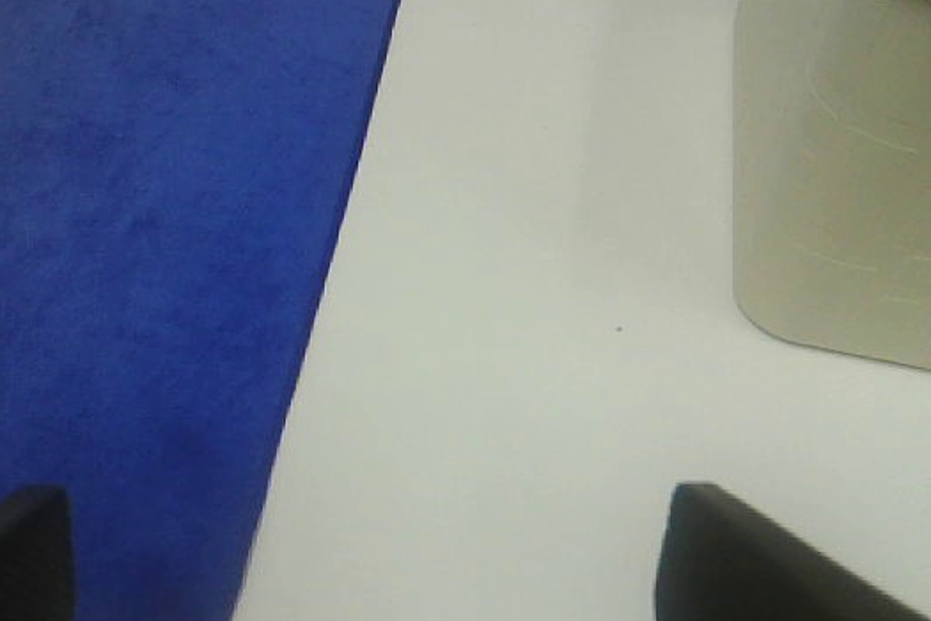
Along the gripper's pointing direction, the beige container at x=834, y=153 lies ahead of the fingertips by 0.26 m.
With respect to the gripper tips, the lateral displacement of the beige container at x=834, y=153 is 0.20 m to the right.
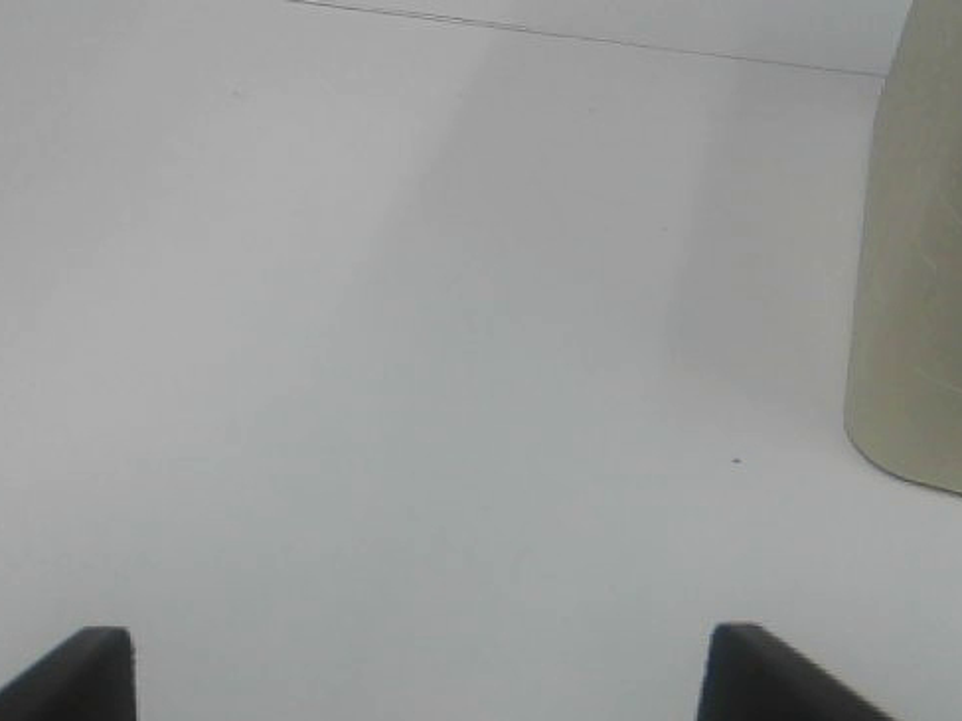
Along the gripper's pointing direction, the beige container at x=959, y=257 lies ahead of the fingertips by 0.26 m.
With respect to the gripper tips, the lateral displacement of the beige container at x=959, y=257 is 0.21 m to the right.
